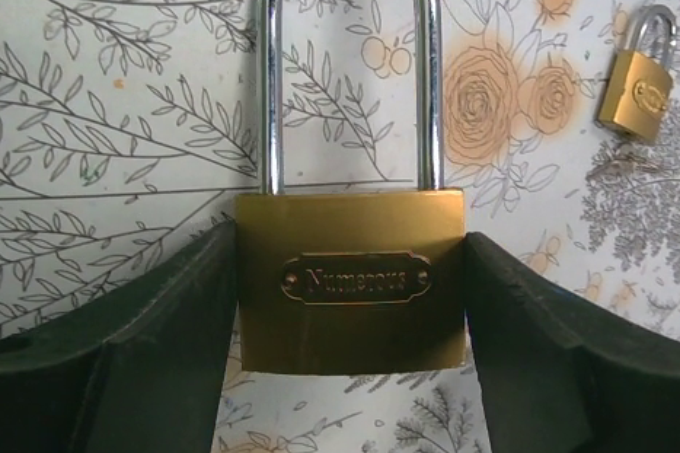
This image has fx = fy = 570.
Can you tell me the distance from the gripper's fingers to the brass padlock at (x=348, y=278)? Tell me briefly.
Answer:
About 0.6 in straight-line.
